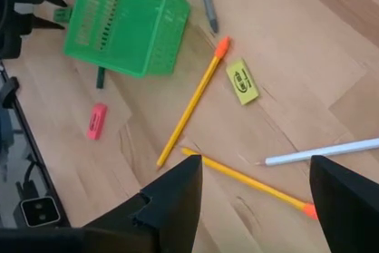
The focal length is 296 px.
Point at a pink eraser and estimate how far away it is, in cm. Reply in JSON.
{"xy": [96, 120], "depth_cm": 40.8}
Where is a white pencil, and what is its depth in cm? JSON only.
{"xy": [370, 143], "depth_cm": 24.7}
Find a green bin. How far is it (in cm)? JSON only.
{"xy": [125, 21], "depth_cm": 40.3}
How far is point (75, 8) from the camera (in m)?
0.37
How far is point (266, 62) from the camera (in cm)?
30.3
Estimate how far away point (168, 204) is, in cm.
6.8
